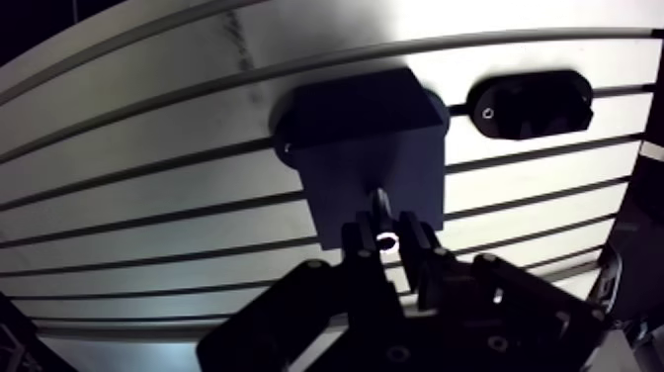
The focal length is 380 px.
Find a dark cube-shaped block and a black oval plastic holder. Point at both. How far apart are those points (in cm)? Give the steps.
Dark cube-shaped block: at (366, 129), depth ≈ 18.2 cm
Black oval plastic holder: at (530, 103), depth ≈ 21.4 cm
Offset across the image ≈ 11.8 cm
Depth offset = 21.4 − 18.2 = 3.2 cm
Distance = √(offset across the image² + depth offset²) = √(11.8² + 3.2²) = 12.2 cm
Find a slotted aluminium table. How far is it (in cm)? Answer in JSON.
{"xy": [148, 198], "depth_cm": 28.9}
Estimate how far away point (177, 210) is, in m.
0.298
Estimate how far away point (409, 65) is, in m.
0.226
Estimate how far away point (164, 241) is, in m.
0.321
